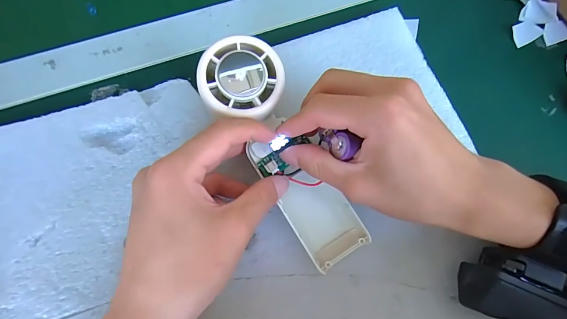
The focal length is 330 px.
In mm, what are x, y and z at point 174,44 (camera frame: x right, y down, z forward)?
(-94, -100, 288)

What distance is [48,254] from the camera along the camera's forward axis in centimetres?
22.7

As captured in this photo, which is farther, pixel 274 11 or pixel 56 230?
pixel 274 11

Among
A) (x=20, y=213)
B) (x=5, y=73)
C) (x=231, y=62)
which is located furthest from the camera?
(x=5, y=73)

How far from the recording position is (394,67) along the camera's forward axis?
0.280 meters

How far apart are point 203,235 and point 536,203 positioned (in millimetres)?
186

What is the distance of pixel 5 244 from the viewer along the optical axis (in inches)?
8.97

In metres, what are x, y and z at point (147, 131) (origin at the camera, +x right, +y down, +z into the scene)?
(-0.104, -0.021, 0.255)

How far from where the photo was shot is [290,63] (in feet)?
0.909

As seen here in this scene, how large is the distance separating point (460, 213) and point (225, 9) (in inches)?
9.85

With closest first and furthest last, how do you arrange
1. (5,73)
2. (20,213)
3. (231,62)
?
1. (231,62)
2. (20,213)
3. (5,73)

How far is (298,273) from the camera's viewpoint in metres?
0.233

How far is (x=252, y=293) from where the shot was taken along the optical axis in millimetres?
228

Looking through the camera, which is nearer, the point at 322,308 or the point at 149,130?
the point at 322,308

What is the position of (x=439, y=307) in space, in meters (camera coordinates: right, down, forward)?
(0.109, 0.103, 0.231)

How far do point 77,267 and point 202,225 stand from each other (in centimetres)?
11.9

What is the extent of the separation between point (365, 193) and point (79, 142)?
0.689 feet

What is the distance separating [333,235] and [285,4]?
214mm

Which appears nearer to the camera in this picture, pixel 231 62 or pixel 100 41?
pixel 231 62

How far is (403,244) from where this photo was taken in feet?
0.790

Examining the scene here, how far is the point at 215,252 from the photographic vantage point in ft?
0.569

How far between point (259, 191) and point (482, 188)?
127 mm

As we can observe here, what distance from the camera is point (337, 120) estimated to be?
180 mm
